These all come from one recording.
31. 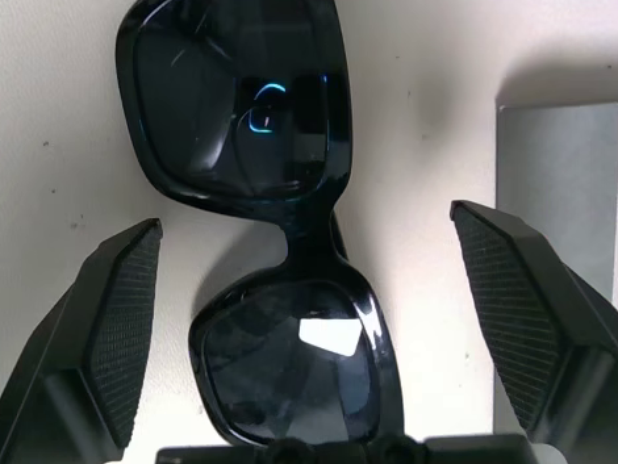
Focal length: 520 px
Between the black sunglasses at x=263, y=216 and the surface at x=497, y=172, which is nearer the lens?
black sunglasses at x=263, y=216
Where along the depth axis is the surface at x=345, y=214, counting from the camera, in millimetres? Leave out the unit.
145
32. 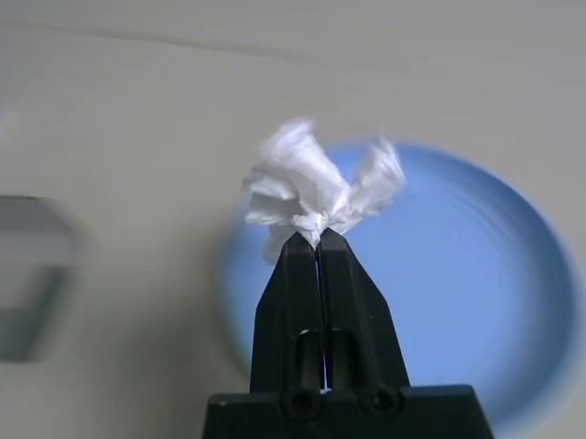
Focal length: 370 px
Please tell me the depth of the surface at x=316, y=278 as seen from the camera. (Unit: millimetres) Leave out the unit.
100
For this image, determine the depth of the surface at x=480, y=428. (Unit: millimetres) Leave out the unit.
57
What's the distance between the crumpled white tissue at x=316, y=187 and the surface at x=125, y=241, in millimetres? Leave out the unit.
183
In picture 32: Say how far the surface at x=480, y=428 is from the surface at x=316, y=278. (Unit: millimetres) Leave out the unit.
51
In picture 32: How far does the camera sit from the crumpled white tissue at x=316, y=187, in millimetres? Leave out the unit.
124
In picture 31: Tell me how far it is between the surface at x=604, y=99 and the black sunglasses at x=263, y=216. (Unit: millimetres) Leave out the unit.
114
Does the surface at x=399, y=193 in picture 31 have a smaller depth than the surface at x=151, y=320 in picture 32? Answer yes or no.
yes
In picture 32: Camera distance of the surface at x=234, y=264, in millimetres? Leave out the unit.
228
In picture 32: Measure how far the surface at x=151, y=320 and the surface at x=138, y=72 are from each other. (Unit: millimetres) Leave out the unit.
274
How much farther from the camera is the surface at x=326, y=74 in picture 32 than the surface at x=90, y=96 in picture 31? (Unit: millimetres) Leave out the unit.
273
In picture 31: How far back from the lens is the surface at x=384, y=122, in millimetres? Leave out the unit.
143
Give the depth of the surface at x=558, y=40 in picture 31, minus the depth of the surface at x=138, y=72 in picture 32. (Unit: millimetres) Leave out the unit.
-224
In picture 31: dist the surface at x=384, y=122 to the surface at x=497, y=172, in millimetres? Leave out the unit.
40
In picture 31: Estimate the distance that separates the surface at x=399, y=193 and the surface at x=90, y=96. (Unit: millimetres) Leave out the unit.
86
